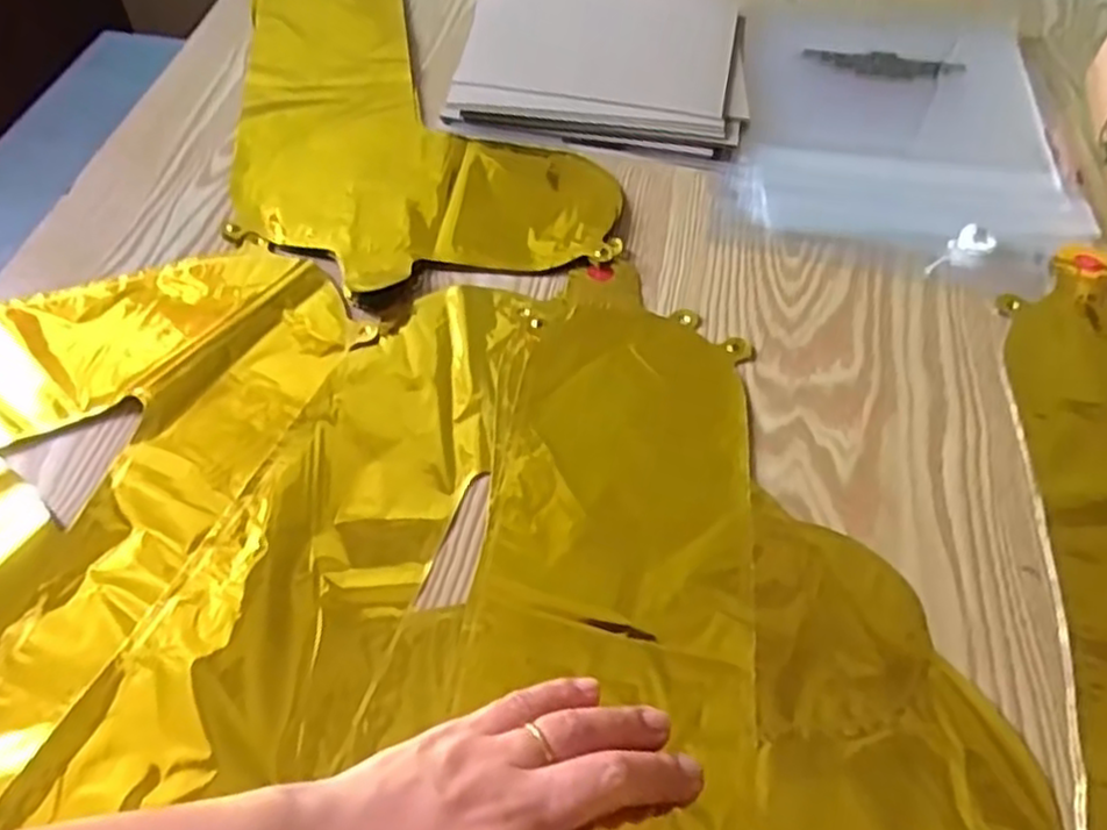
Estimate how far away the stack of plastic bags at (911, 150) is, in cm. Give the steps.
Edges: (724, 203), (1086, 203)
True size ≈ 25.7 cm
Apparent size = 1086 - 724 = 362 px
Focal length ≈ 810 px
Distance from the camera = focal length × true size / apparent size = 810 × 25.7 / 362 = 57.5 cm
